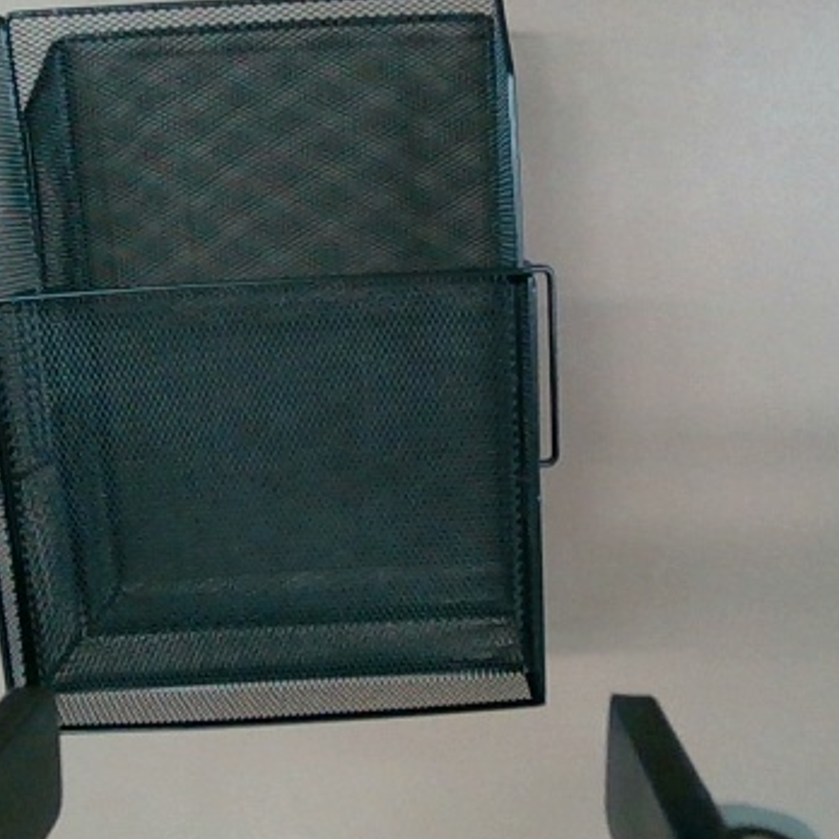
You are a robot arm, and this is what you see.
How much higher or lower than the tool line is the black basket seen at x=244, y=338, as seen by the wrist camera? Use a full sentence. Answer: The up/down move of the end effector in its own frame that lines it up with the black basket seen at x=244, y=338 is 0.038 m up.
Guess how far the black basket seen at x=244, y=338 is from the lens. Use a full sentence. Answer: From the viewpoint of this photo, the black basket seen at x=244, y=338 is 0.541 m away.
What direction, left or right, puts the gripper in line with the black basket seen at x=244, y=338? Use a full sentence. Answer: Relative to the end effector, the black basket seen at x=244, y=338 falls on the left.
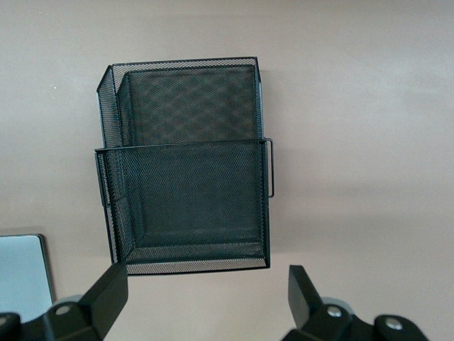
How much higher or lower than the tool line is the black basket seen at x=183, y=159, as seen by the wrist camera? Use a full sentence. Answer: The up/down move of the end effector in its own frame that lines it up with the black basket seen at x=183, y=159 is 0.039 m up.
Guess how far the black basket seen at x=183, y=159 is from the lens. Use a full sentence. Answer: From the viewpoint of this photo, the black basket seen at x=183, y=159 is 0.541 m away.
What direction, left or right, puts the gripper in line with the black basket seen at x=183, y=159? Use a full sentence. Answer: Relative to the end effector, the black basket seen at x=183, y=159 falls on the left.
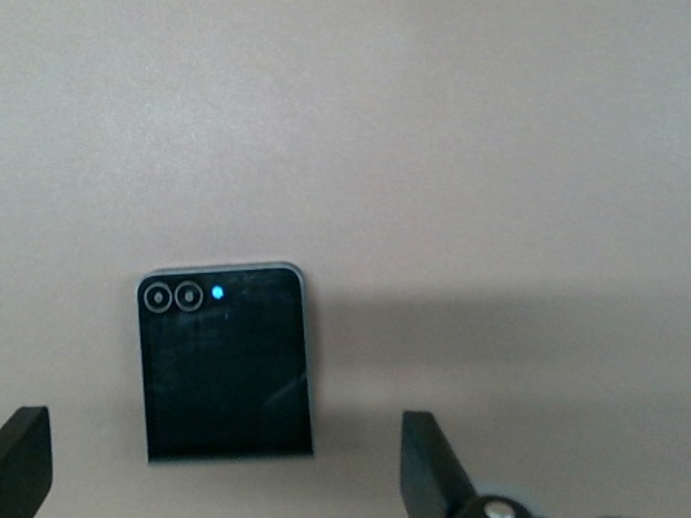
Guess how far the long slim black phone is from the lens. Use a full sentence. Answer: From the viewpoint of this photo, the long slim black phone is 0.258 m away.
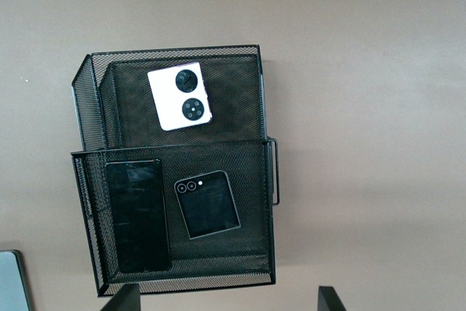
Guess how far the black basket seen at x=233, y=258 is from the lens. Use a full sentence. Answer: From the viewpoint of this photo, the black basket seen at x=233, y=258 is 0.503 m away.
